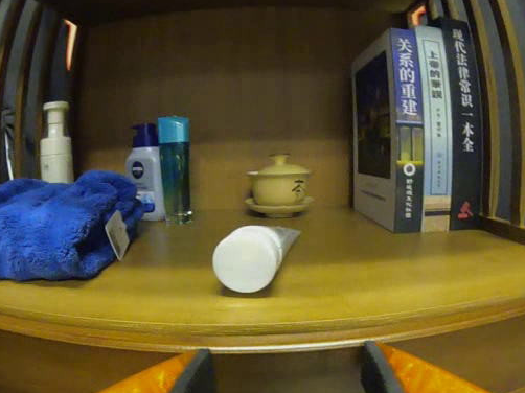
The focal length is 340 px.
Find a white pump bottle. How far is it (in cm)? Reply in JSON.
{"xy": [56, 143], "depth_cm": 37.7}
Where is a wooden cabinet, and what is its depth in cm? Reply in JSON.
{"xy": [255, 351], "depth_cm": 14.6}
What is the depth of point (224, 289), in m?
0.20
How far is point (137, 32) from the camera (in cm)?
45.0
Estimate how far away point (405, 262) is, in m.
0.24
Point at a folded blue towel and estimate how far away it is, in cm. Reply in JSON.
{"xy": [35, 228], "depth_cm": 18.9}
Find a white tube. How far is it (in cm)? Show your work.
Location: (251, 256)
Edges: (223, 238), (278, 269)
Size in pixels = sqrt((278 - 223)^2 + (269 - 238)^2) = 63 px
Real size ≈ 3.6 cm
Depth = focal length * real size / size in pixels = 340 * 3.6 / 63 = 19.4 cm
